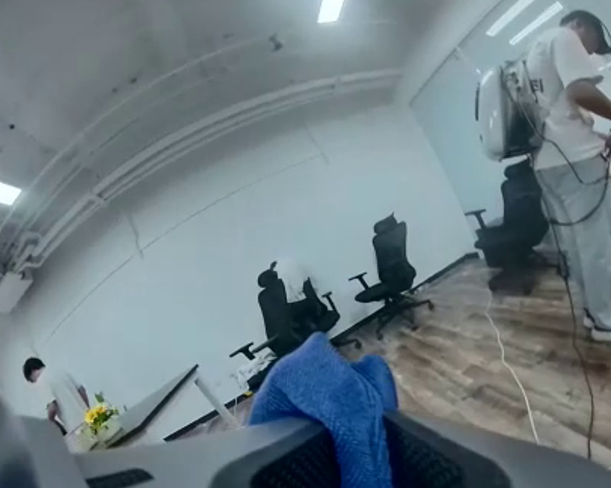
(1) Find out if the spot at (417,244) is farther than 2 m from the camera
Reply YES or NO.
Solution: YES
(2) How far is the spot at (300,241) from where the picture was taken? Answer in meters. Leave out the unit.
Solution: 2.60
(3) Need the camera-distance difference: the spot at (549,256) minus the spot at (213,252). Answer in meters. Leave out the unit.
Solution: -1.23
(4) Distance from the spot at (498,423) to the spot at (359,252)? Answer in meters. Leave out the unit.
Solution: 2.17
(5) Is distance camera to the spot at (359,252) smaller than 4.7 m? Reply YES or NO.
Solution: YES
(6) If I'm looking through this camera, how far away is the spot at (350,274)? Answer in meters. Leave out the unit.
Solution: 2.52
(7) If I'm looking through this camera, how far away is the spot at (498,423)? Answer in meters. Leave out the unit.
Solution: 0.49
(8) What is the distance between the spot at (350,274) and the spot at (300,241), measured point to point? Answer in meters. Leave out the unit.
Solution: 0.67
